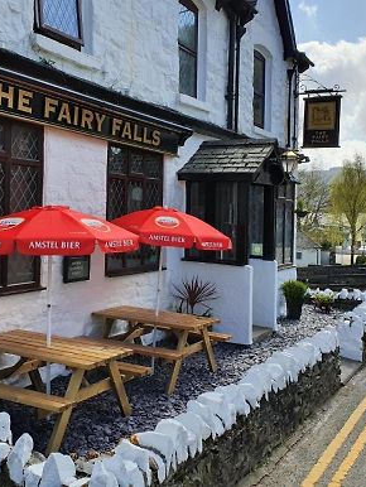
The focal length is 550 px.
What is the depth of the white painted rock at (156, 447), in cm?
381.9
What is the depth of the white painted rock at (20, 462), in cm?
348.2
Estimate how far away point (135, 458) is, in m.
3.553
